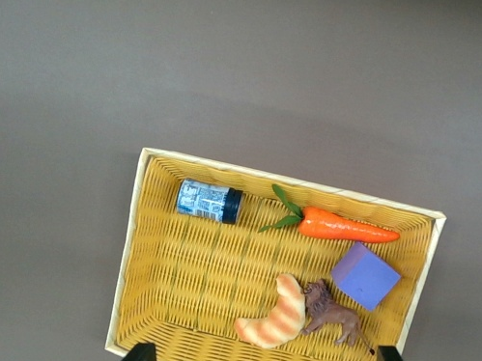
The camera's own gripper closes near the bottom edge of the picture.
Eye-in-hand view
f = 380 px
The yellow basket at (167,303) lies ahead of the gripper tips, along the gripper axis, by 37.3 centimeters.
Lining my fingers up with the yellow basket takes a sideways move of 17.2 centimeters to the left.
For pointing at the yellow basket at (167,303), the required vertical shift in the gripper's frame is down.
